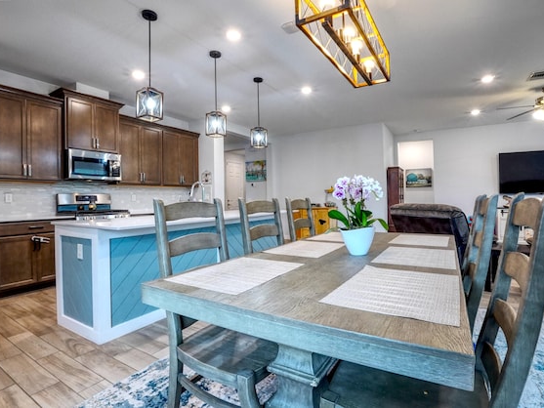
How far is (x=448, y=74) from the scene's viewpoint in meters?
3.83

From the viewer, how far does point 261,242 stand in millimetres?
3510

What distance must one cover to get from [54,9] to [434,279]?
341 cm

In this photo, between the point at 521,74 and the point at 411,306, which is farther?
the point at 521,74

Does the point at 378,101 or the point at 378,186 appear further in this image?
the point at 378,101

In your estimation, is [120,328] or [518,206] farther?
[120,328]

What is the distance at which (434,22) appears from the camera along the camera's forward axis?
2702 mm

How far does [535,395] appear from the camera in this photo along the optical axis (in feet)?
4.77

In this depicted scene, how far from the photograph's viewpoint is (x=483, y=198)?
61.5 inches

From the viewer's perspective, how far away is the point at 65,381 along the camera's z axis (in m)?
1.74

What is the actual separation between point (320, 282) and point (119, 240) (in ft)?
5.96

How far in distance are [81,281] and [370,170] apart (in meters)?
5.60

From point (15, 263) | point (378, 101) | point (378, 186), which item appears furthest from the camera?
point (378, 101)

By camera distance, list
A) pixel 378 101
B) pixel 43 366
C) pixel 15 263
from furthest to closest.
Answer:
pixel 378 101 > pixel 15 263 > pixel 43 366

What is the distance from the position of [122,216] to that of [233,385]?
390 cm

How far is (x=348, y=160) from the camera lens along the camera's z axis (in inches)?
262

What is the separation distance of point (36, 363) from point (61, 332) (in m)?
0.49

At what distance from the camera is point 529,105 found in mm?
5109

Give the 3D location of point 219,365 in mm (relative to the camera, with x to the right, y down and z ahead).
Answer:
(-185, 575, 1060)

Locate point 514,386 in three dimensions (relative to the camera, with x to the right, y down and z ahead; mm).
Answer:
(511, 384, 601)

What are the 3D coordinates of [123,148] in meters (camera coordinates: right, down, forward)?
(-2.25, -0.84, 4.60)

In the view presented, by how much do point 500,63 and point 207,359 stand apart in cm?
451

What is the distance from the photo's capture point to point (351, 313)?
71 cm
